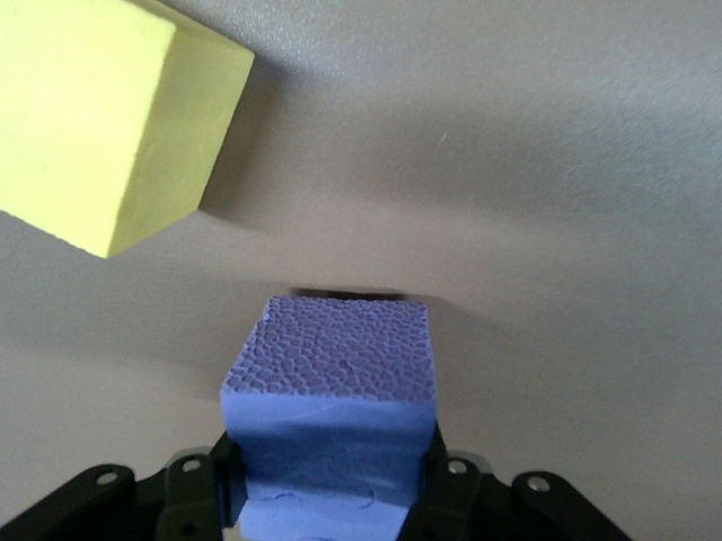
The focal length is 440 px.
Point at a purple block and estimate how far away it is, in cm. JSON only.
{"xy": [329, 388], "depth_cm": 11.8}
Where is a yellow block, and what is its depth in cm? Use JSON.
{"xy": [121, 90], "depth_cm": 10.1}
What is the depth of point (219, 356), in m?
0.197
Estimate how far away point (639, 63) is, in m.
0.141
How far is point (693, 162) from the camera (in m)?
0.151
